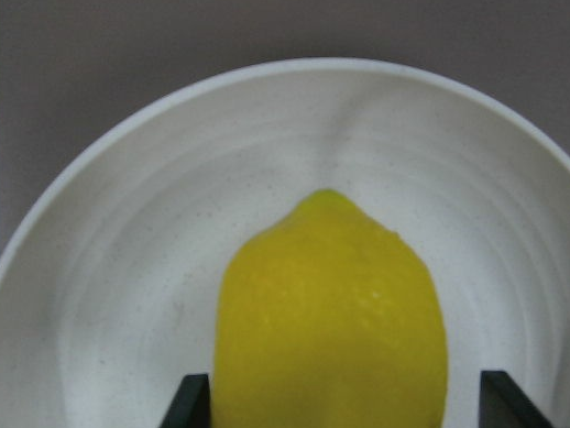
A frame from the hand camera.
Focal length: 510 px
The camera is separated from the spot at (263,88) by fourteen centimetres.
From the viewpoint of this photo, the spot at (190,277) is sixteen centimetres away.
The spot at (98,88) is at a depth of fifteen centimetres.
